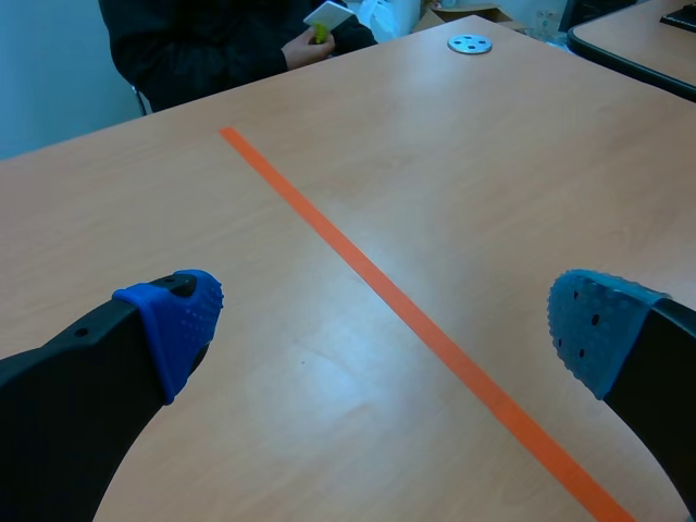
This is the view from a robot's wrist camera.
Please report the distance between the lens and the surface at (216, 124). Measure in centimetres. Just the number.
54.4
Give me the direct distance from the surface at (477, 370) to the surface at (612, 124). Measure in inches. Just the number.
17.1
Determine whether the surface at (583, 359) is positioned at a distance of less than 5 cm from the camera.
no
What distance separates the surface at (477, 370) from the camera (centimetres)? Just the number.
33.7
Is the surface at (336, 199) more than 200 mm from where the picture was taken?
yes
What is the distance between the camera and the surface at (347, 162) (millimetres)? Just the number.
493
